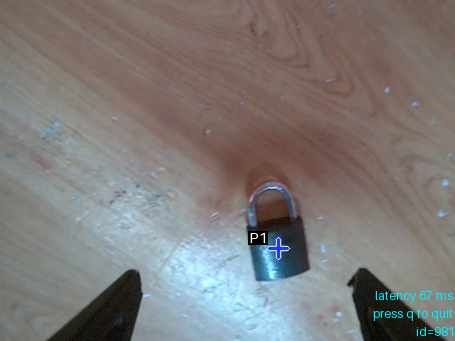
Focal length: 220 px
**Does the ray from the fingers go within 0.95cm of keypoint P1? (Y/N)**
N

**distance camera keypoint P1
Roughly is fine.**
12cm

